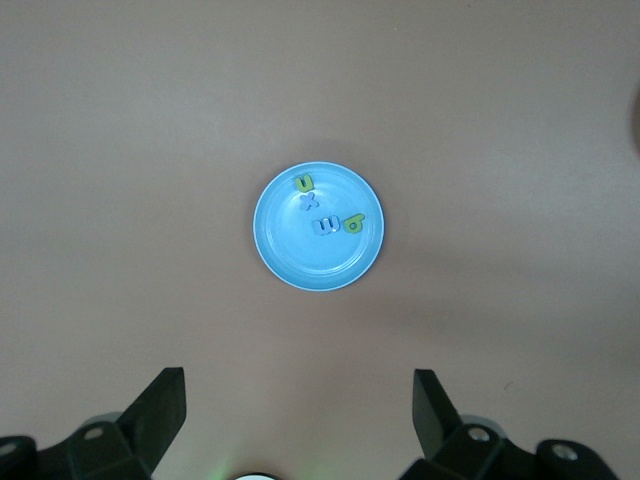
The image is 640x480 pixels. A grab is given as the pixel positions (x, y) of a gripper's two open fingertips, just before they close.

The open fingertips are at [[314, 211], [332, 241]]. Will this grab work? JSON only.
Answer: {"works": true}

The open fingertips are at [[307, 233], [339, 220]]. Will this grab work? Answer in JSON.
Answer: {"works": false, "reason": "too_narrow"}

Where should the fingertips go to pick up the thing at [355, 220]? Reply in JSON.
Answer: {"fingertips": [[317, 210], [321, 242]]}

